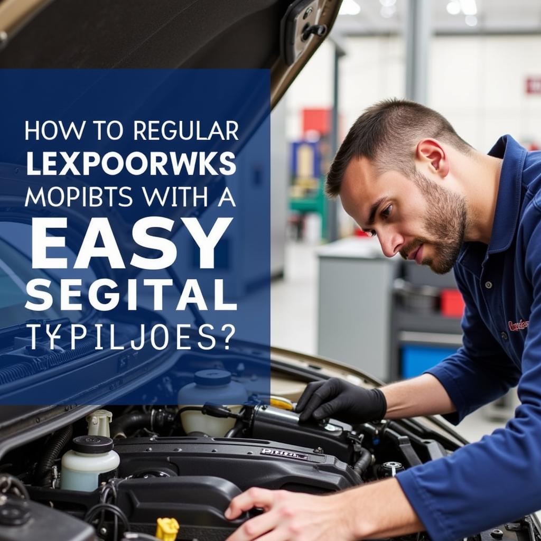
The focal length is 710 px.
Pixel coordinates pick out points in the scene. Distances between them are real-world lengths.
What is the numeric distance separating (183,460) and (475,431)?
279cm

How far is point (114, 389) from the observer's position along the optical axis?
4.25ft

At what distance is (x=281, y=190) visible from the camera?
27.4 feet

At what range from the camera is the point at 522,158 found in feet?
4.52

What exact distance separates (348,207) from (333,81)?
401 cm

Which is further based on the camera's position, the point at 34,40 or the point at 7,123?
the point at 7,123

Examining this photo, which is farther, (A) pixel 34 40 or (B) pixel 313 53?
(B) pixel 313 53

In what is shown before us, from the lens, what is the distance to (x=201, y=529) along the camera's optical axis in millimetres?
1024

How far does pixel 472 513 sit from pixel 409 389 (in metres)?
0.64

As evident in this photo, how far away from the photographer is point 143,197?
1.70m

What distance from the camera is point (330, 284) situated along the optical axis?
416 cm

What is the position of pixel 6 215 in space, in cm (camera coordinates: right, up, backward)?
(-52, 11, -140)

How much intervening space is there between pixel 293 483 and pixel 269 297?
6.30 m

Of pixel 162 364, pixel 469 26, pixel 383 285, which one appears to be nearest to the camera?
pixel 162 364

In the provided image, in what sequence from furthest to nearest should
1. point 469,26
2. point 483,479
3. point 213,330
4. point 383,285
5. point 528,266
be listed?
point 469,26, point 383,285, point 213,330, point 528,266, point 483,479

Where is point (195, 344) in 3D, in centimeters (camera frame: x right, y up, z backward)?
(-18, -18, -174)

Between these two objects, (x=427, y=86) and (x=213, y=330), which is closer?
(x=213, y=330)

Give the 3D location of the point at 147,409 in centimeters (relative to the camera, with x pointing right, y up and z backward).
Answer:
(-26, -30, -153)

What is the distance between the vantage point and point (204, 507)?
1029 millimetres

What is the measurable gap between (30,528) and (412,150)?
0.90 meters

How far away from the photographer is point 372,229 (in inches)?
53.1

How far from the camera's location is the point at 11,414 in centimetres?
103

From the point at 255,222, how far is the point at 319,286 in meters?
3.13
